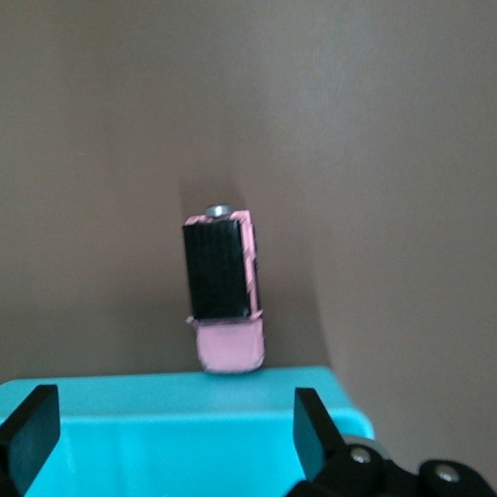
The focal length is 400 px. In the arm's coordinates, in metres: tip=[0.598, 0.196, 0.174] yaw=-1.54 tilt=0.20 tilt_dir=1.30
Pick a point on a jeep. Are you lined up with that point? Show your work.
Jeep: at (225, 285)
Going straight down, the gripper lands at: (223, 323)
Gap right in the image ≈ 0.002 m
Gap up in the image ≈ 0.029 m
Image right, in the arm's axes = (cos(yaw), sin(yaw)) = (cos(-1.54), sin(-1.54)) = (0.031, -1.000)
Image up, in the arm's axes = (-sin(yaw), cos(yaw)) = (1.000, 0.031)
Move = gap right * image right + gap up * image up = 0.002 * (0.031, -1.000) + 0.029 * (1.000, 0.031) = (0.029, -0.001) m
New position = tip + move = (0.598, 0.196) + (0.029, -0.001) = (0.627, 0.195) m
Length of the move = sqrt(0.029^2 + (-0.001)^2) = 0.029 m
Lined up (within 0.02 m)? 0.029 >= 0.02, so no
